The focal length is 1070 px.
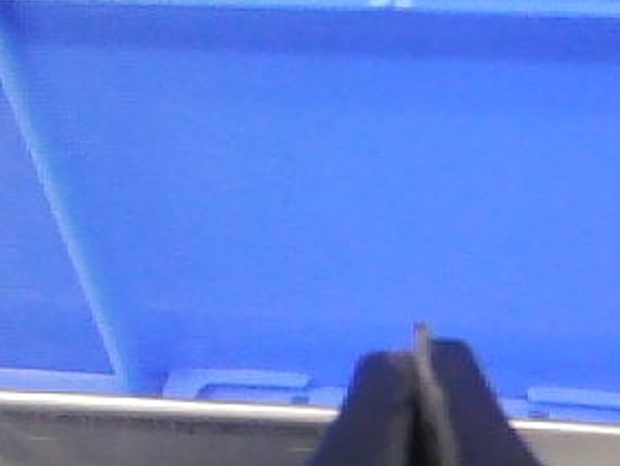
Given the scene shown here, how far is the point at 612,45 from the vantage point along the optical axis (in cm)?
18.0

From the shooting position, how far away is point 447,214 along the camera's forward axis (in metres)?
0.222

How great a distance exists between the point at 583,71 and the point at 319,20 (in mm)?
48

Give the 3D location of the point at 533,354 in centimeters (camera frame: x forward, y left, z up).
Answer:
(25.1, -5.2, -2.9)

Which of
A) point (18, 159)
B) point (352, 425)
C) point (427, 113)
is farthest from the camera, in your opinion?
point (18, 159)

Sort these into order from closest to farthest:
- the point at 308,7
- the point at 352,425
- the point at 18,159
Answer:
1. the point at 352,425
2. the point at 308,7
3. the point at 18,159

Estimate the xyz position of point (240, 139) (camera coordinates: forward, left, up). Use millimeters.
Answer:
(214, 14, 19)

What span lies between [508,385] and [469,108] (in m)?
0.088

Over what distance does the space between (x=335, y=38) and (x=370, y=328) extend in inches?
3.45

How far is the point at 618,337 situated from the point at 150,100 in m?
0.117

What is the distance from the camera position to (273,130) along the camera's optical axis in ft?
0.691

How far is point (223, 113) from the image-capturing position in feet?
0.685

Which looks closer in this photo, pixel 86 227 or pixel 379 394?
pixel 379 394

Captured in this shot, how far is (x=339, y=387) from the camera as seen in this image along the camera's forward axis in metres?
0.271

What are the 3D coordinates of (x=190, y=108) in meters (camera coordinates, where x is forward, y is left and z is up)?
(0.210, 0.023, 0.024)

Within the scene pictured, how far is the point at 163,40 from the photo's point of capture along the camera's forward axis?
0.195 metres

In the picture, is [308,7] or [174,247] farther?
[174,247]

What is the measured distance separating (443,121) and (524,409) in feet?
0.297

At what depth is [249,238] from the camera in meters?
0.238

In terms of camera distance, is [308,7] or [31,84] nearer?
[308,7]

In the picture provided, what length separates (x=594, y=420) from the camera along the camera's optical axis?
25.6 centimetres

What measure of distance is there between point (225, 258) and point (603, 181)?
86 mm

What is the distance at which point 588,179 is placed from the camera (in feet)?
0.685
